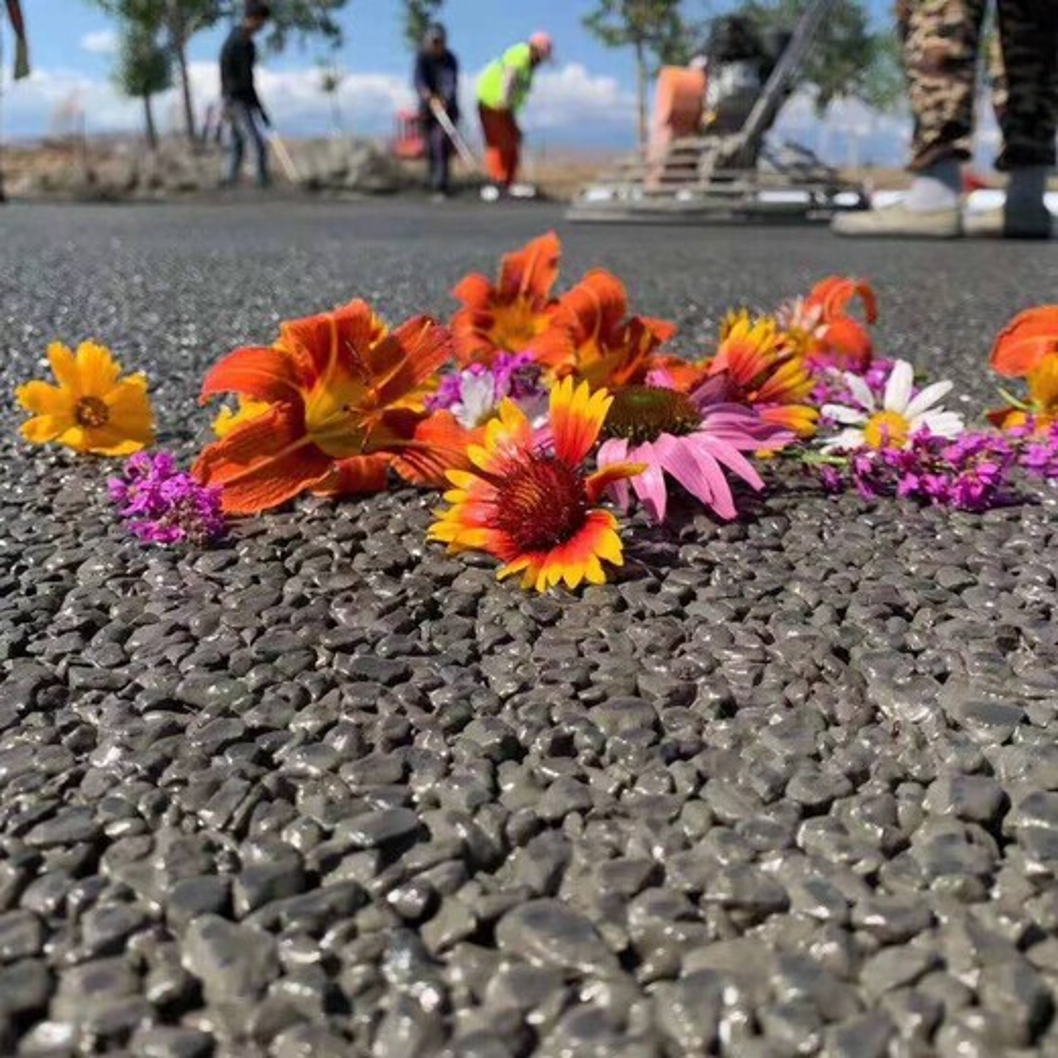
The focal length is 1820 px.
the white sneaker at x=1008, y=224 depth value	3.82 m
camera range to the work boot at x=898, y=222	3.78 m
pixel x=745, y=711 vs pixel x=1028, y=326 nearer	Pixel x=745, y=711
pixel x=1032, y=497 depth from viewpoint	1.73 m
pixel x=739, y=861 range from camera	1.35 m
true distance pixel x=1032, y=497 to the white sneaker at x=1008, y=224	2.25 m
